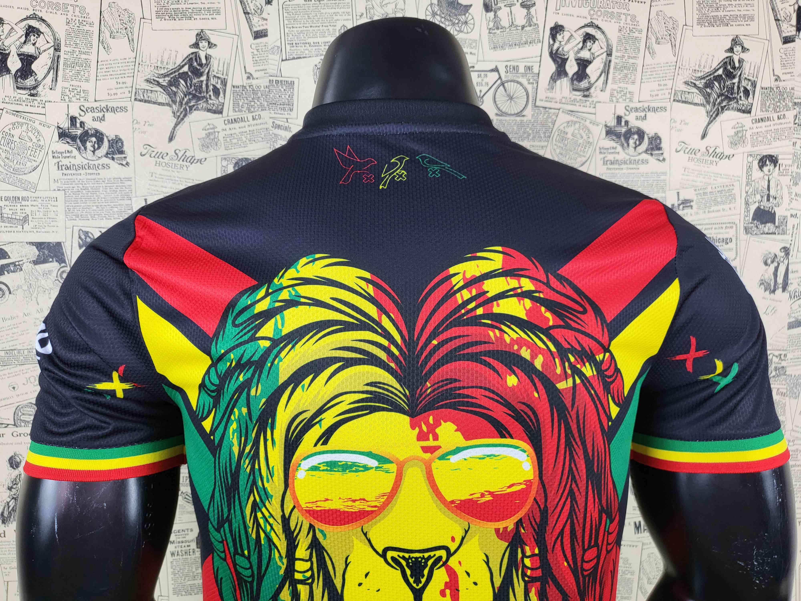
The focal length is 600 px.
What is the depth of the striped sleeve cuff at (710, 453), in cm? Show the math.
Opposite edges: (630, 453), (788, 450)
Physical span: about 12.4 cm
Span in pixels = sqrt((788 - 630)^2 + (453 - 450)^2) = 158 px
Distance = focal length * physical span / span in pixels = 600 * 12.4 / 158 = 47.1 cm
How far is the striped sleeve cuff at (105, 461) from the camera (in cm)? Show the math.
Opposite edges: (24, 463), (185, 457)
Physical span: about 12.7 cm
Span in pixels = sqrt((185 - 24)^2 + (463 - 457)^2) = 161 px
Distance = focal length * physical span / span in pixels = 600 * 12.7 / 161 = 47.3 cm
